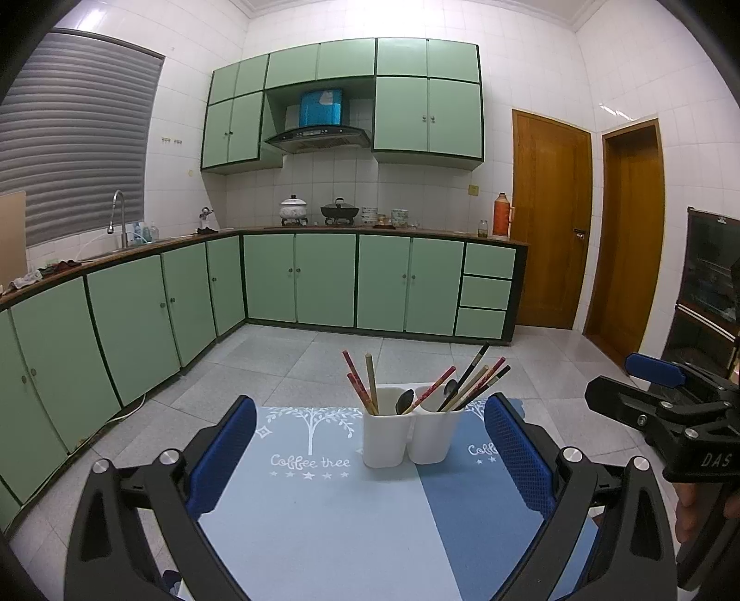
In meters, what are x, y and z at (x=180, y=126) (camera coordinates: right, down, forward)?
(-1.561, -1.547, 1.553)

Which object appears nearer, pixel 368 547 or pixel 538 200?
pixel 368 547

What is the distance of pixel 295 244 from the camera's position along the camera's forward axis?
1.975 m

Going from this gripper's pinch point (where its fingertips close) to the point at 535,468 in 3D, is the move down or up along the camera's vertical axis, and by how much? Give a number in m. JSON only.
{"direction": "down", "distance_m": 0.017}

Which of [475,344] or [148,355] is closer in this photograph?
[148,355]

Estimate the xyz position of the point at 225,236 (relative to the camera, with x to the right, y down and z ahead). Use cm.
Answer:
(-105.0, -56.6, 182.3)

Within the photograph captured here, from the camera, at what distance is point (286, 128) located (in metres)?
2.162

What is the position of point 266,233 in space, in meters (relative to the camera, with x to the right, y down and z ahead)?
(-0.783, -0.610, 1.977)

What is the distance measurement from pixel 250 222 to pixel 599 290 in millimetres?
3485

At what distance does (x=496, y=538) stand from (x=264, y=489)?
0.346 meters

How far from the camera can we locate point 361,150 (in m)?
2.166

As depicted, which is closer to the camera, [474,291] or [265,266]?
[474,291]

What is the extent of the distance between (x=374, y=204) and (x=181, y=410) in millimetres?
2093

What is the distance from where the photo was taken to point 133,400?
1046mm

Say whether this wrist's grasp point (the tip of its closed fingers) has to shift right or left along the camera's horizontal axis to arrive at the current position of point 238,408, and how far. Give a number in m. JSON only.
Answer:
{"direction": "left", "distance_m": 0.052}

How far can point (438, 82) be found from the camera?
149.4 cm

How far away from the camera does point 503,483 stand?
365 mm

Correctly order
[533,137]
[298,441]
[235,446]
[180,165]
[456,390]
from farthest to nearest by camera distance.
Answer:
[533,137] → [180,165] → [298,441] → [456,390] → [235,446]

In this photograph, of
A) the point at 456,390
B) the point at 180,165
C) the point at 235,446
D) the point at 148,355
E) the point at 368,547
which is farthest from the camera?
the point at 180,165

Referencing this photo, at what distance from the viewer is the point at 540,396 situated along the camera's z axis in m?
1.391

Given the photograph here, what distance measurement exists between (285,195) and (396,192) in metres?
1.022

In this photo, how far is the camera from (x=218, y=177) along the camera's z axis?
225.8cm

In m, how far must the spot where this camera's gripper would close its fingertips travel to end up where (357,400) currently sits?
1.322

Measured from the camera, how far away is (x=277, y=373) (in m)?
1.579

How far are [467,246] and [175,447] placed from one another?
202.4cm

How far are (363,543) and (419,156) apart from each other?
2.132 m

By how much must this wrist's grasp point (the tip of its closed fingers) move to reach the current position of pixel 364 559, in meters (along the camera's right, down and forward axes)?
(-0.007, 0.271, 0.126)
